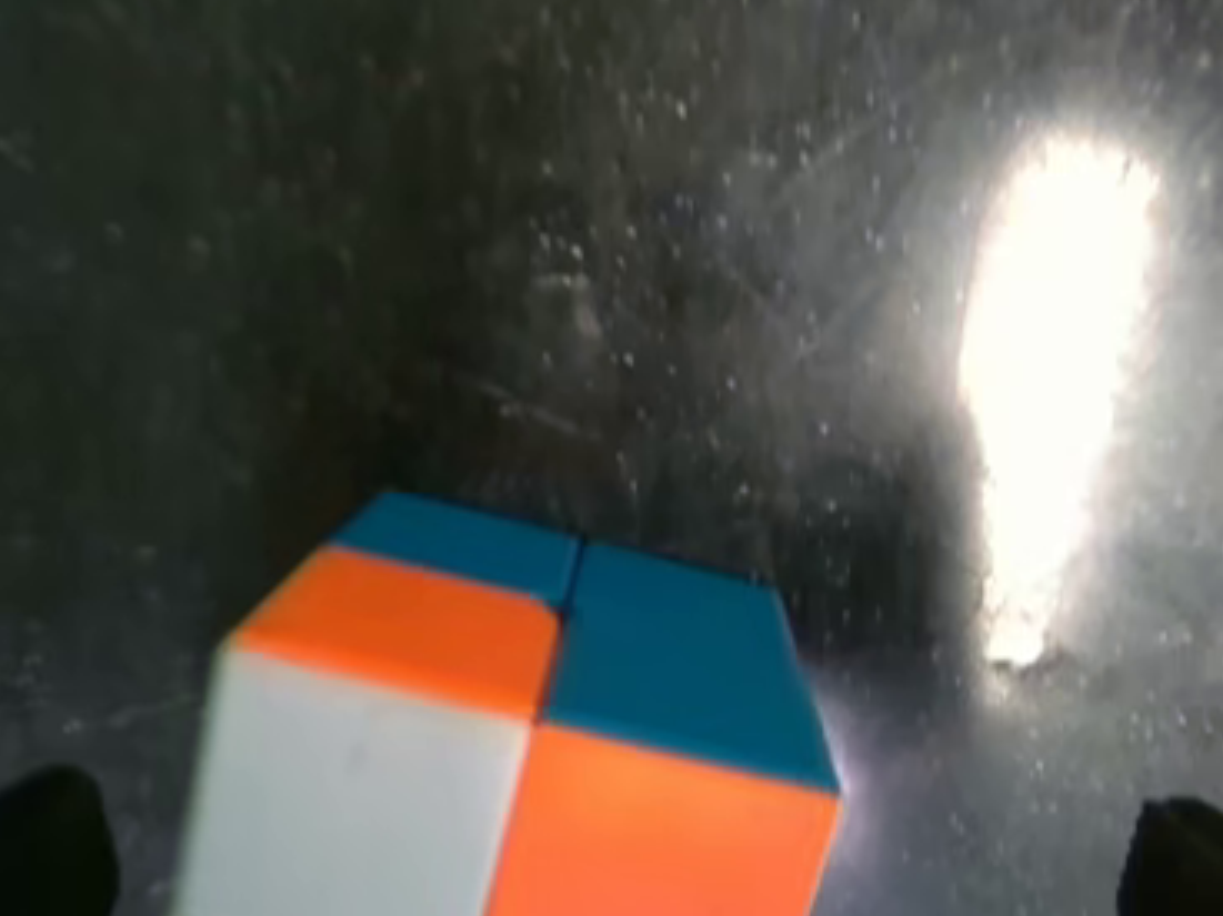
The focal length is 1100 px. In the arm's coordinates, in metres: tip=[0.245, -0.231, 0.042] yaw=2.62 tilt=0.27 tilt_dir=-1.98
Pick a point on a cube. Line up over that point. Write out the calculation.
Cube: pixel (521, 804)
Spot straight below the gripper: (634, 798)
Gap right in the image ≈ -0.009 m
Gap up in the image ≈ 0.009 m
Image right, in the arm's axes = (cos(yaw), sin(yaw)) = (cos(2.62), sin(2.62)) = (-0.867, 0.498)
Image up, in the arm's axes = (-sin(yaw), cos(yaw)) = (-0.498, -0.867)
Move = gap right × image right + gap up × image up = -0.009 × (-0.867, 0.498) + 0.009 × (-0.498, -0.867) = (0.003, -0.012) m
Target = tip + move = (0.245, -0.231) + (0.003, -0.012) = (0.248, -0.243) m
Length of the move = √(0.003² + (-0.012)²) = 0.012 m
Lined up to begin with (within 0.02 m)? 0.012 < 0.02, so yes
